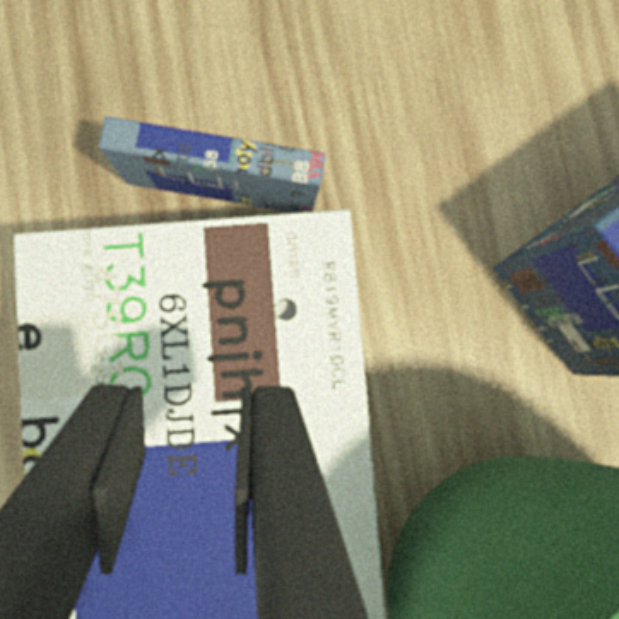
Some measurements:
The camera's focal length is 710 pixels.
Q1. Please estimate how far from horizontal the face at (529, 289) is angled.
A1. 90°

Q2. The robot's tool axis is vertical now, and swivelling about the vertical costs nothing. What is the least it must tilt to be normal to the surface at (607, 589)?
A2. 90°

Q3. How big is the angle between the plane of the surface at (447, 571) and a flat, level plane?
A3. 88°

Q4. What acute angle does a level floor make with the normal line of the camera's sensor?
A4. 84°

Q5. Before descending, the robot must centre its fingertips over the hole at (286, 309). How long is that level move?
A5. 33 millimeters

